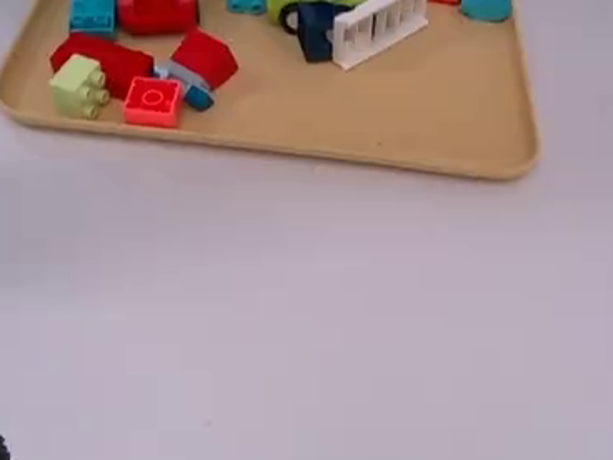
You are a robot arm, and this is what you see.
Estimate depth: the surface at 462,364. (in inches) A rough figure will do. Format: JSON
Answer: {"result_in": 15}
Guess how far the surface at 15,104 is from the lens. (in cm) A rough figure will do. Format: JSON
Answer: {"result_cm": 45}
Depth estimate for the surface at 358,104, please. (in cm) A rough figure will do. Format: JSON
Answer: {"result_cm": 48}
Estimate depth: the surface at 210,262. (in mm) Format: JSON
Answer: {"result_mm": 392}
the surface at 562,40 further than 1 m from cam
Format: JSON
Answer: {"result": false}
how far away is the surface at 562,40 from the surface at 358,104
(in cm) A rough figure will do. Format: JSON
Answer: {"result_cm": 20}
